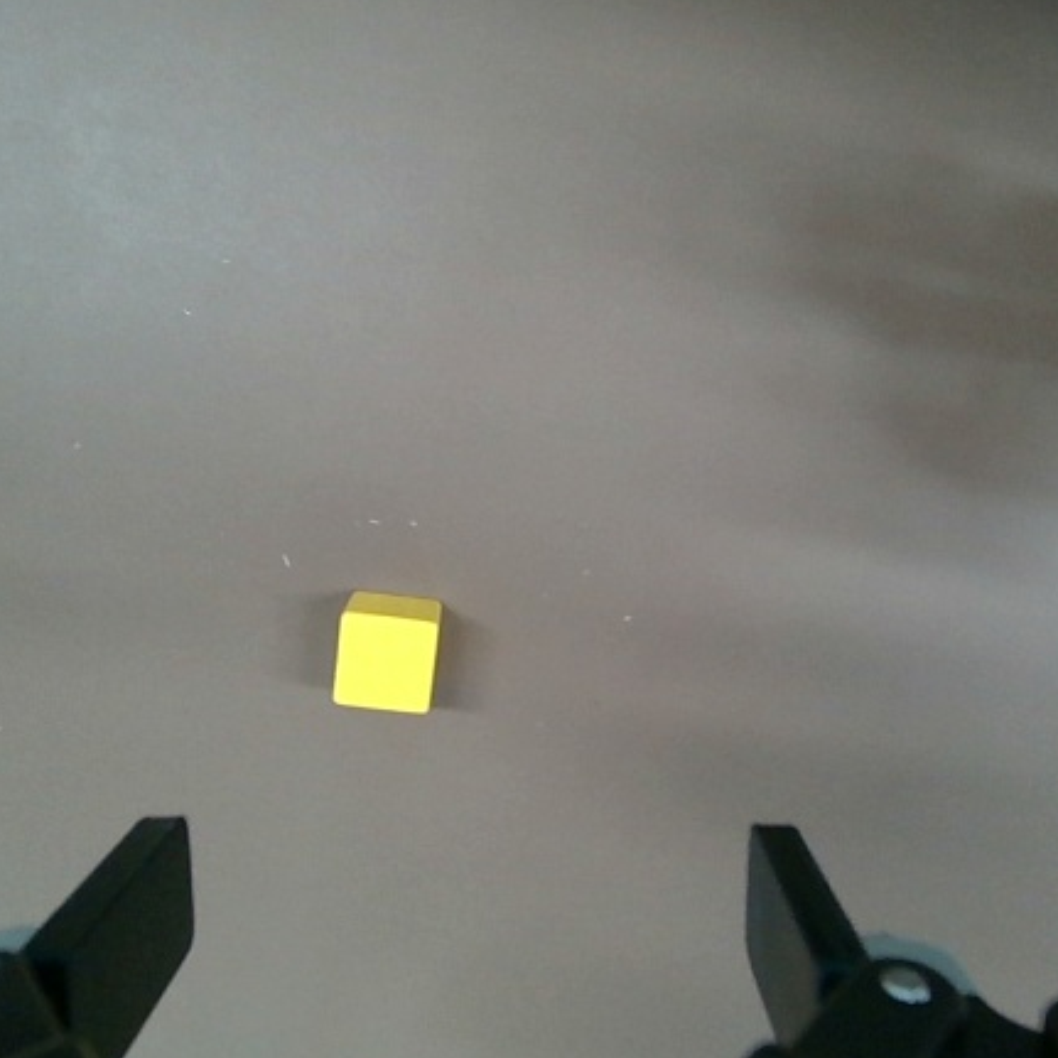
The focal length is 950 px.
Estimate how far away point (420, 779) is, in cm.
54.9
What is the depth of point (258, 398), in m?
0.521
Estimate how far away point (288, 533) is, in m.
0.530
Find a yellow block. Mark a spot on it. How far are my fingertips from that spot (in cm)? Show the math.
Where the fingertips would meet: pixel (478, 848), depth ≈ 16.4 cm
Yellow block: pixel (384, 671), depth ≈ 48.0 cm
Ahead = object depth - fingertip depth = 48.0 - 16.4 = 31.6 cm
Right of the fingertips ≈ -6.9 cm
Down from the fingertips ≈ 2.6 cm
Total distance = sqrt(ahead^2 + right^2 + down^2) = sqrt(31.6^2 + (-6.9)^2 + 2.6^2) = 32.4 cm
